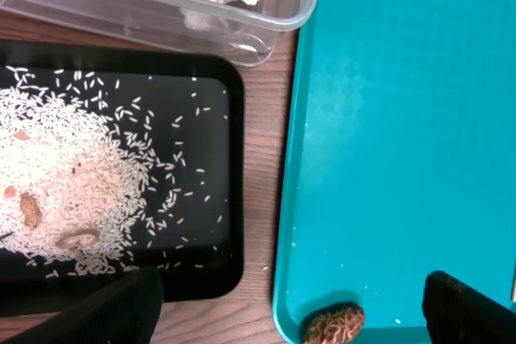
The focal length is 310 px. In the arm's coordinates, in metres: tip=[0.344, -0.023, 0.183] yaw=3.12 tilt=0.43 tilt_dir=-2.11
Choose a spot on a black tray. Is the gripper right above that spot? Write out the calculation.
Black tray: at (24, 292)
Going straight down, the gripper lands at: (246, 192)
Offset right in the image ≈ -0.174 m
Offset up in the image ≈ -0.076 m
Image right, in the arm's axes = (cos(yaw), sin(yaw)) = (cos(3.12), sin(3.12)) = (-1.000, 0.022)
Image up, in the arm's axes = (-sin(yaw), cos(yaw)) = (-0.022, -1.000)
Move = offset right × image right + offset up × image up = -0.174 × (-1.000, 0.022) + (-0.076) × (-0.022, -1.000) = (0.176, 0.072) m
Goal = tip + move = (0.344, -0.023) + (0.176, 0.072) = (0.520, 0.049) m
Distance to move = √(0.176² + 0.072²) = 0.190 m
Lined up (within 0.02 m)? 0.190 ≥ 0.02, so no
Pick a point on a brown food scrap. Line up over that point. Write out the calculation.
Brown food scrap: at (29, 204)
Going straight down, the gripper lands at: (246, 192)
Offset right in the image ≈ -0.167 m
Offset up in the image ≈ -0.006 m
Image right, in the arm's axes = (cos(yaw), sin(yaw)) = (cos(3.12), sin(3.12)) = (-1.000, 0.022)
Image up, in the arm's axes = (-sin(yaw), cos(yaw)) = (-0.022, -1.000)
Move = offset right × image right + offset up × image up = -0.167 × (-1.000, 0.022) + (-0.006) × (-0.022, -1.000) = (0.167, 0.002) m
Goal = tip + move = (0.344, -0.023) + (0.167, 0.002) = (0.511, -0.021) m
Distance to move = √(0.167² + 0.002²) = 0.167 m
Lined up before the move (within 0.02 m)? 0.167 ≥ 0.02, so no
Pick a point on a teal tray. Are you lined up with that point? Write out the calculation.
Teal tray: at (428, 73)
Going straight down, the gripper lands at: (246, 192)
Offset right in the image ≈ 0.178 m
Offset up in the image ≈ 0.115 m
Image right, in the arm's axes = (cos(yaw), sin(yaw)) = (cos(3.12), sin(3.12)) = (-1.000, 0.022)
Image up, in the arm's axes = (-sin(yaw), cos(yaw)) = (-0.022, -1.000)
Move = offset right × image right + offset up × image up = 0.178 × (-1.000, 0.022) + 0.115 × (-0.022, -1.000) = (-0.181, -0.111) m
Goal = tip + move = (0.344, -0.023) + (-0.181, -0.111) = (0.163, -0.134) m
Distance to move = √((-0.181)² + (-0.111)²) = 0.212 m
Lined up (within 0.02 m)? 0.212 ≥ 0.02, so no
